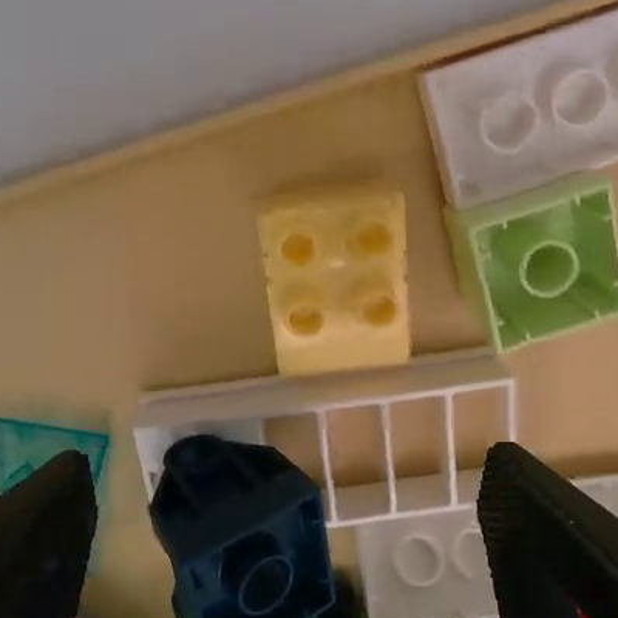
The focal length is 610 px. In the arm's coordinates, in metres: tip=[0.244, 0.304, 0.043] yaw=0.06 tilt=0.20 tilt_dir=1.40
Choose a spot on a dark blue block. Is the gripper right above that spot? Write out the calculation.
Dark blue block: pixel (251, 535)
Spot straight below the gripper: (279, 353)
Error right in the image ≈ -0.007 m
Error up in the image ≈ -0.031 m
Image right, in the arm's axes = (cos(yaw), sin(yaw)) = (cos(0.06), sin(0.06)) = (0.998, 0.060)
Image up, in the arm's axes = (-sin(yaw), cos(yaw)) = (-0.060, 0.998)
Move = error right × image right + error up × image up = -0.007 × (0.998, 0.060) + (-0.031) × (-0.060, 0.998) = (-0.005, -0.031) m
Goal = tip + move = (0.244, 0.304) + (-0.005, -0.031) = (0.239, 0.273) m
Distance to move = √((-0.005)² + (-0.031)²) = 0.031 m
Lined up (within 0.02 m)? 0.031 ≥ 0.02, so no
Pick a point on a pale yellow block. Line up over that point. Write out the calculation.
Pale yellow block: pixel (339, 280)
Spot straight below the gripper: (279, 353)
Error right in the image ≈ 0.014 m
Error up in the image ≈ 0.019 m
Image right, in the arm's axes = (cos(yaw), sin(yaw)) = (cos(0.06), sin(0.06)) = (0.998, 0.060)
Image up, in the arm's axes = (-sin(yaw), cos(yaw)) = (-0.060, 0.998)
Move = error right × image right + error up × image up = 0.014 × (0.998, 0.060) + 0.019 × (-0.060, 0.998) = (0.013, 0.020) m
Goal = tip + move = (0.244, 0.304) + (0.013, 0.020) = (0.257, 0.324) m
Distance to move = √(0.013² + 0.020²) = 0.024 m
Lined up already (within 0.02 m)? 0.024 ≥ 0.02, so no
